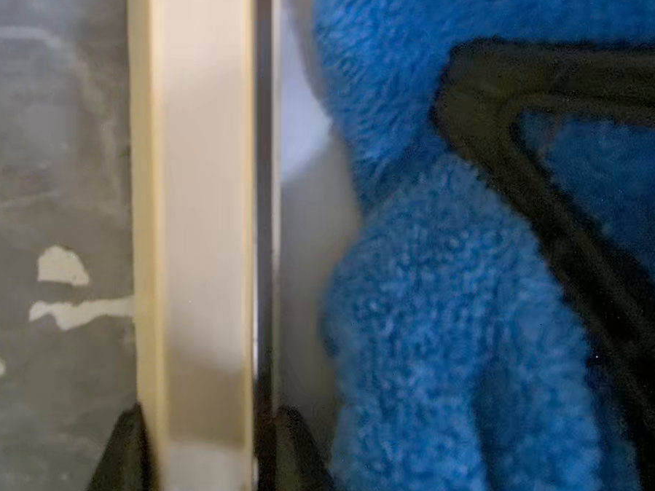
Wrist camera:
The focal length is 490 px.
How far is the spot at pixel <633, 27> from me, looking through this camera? That's 7.0cm.
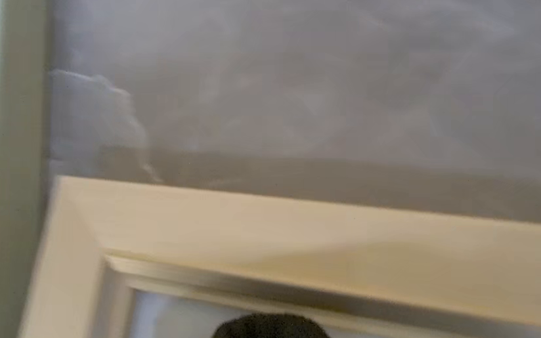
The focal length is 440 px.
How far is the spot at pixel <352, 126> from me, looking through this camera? That's 12.3cm.
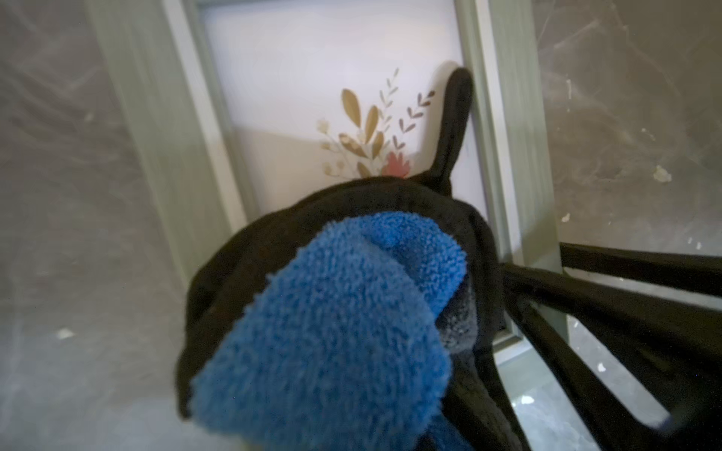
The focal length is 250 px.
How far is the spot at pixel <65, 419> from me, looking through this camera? That's 9.4cm.
